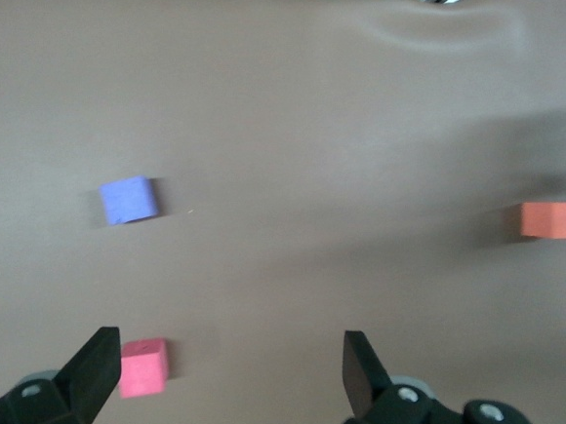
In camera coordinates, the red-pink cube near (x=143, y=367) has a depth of 54.8 cm.
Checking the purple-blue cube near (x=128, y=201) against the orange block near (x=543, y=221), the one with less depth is the purple-blue cube.
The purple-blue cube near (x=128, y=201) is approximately 7.0 cm in width.
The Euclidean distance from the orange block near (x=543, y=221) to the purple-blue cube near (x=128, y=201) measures 67.5 cm.
